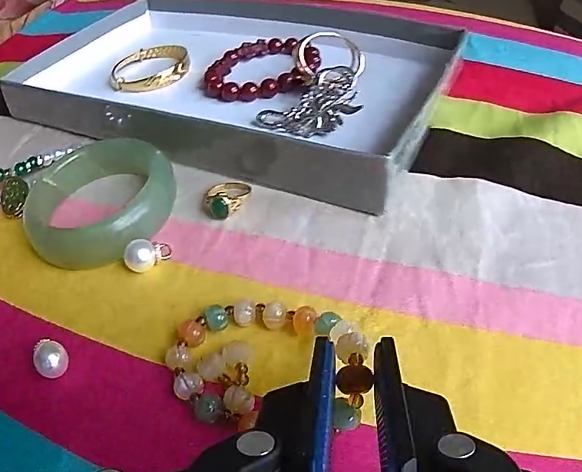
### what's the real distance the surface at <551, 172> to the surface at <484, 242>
around 2.8 inches

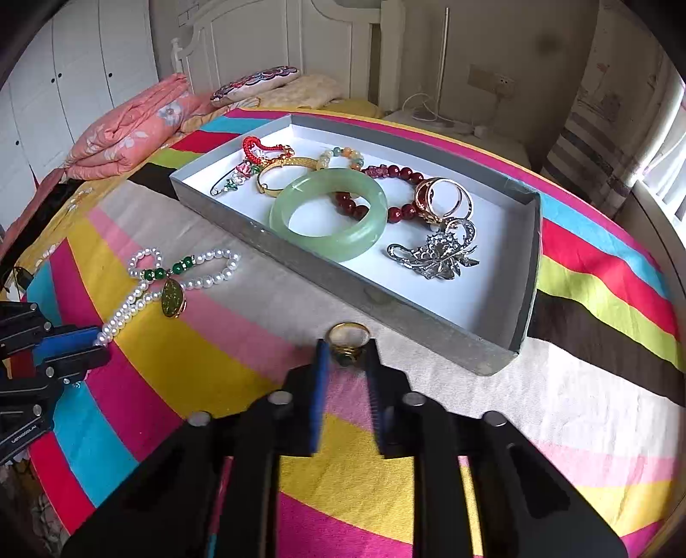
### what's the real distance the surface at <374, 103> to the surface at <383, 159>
around 36.1 inches

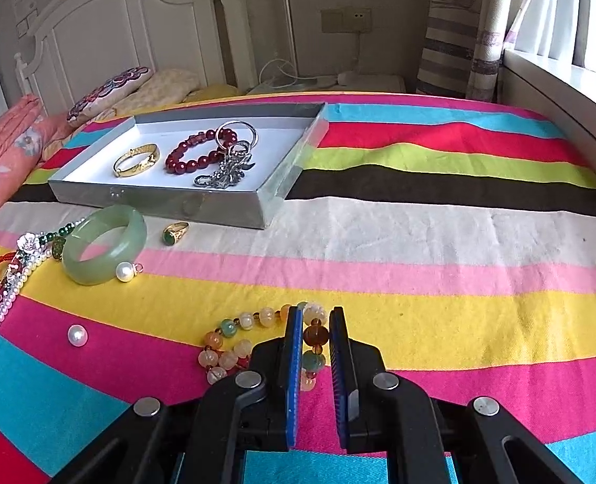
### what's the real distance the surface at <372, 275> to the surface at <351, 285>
around 0.6 inches

